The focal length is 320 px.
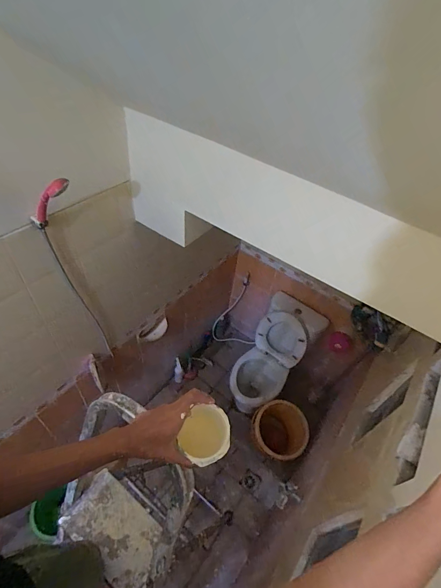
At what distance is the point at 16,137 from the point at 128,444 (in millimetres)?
621

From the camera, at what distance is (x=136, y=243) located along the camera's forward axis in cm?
133.2

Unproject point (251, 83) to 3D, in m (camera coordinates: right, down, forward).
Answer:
(0.067, -0.447, 0.673)

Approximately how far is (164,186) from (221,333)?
162.4 cm

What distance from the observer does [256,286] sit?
7.356 ft

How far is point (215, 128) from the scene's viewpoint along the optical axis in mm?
818

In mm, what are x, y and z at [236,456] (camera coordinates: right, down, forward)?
(104, 1037, 2015)

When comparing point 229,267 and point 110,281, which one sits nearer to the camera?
point 110,281

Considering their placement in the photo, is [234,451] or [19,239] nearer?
[19,239]

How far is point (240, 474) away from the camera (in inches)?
77.06

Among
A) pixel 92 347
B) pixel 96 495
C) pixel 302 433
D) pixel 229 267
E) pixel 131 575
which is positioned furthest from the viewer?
pixel 229 267

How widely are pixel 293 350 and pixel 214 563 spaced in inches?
48.23

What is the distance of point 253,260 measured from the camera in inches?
84.08

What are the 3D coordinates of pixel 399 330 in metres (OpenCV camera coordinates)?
(0.919, 0.186, 1.626)

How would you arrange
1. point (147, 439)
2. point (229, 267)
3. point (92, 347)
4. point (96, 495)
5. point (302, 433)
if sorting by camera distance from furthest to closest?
point (229, 267) → point (302, 433) → point (92, 347) → point (96, 495) → point (147, 439)

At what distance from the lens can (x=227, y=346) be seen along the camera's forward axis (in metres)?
2.54

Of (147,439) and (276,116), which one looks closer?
(147,439)

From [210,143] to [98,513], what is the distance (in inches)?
39.79

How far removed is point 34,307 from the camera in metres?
1.12

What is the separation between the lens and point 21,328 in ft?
3.58

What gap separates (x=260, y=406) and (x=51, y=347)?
1364 mm

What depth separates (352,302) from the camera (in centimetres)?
179.8

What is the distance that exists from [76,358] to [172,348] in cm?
100.1
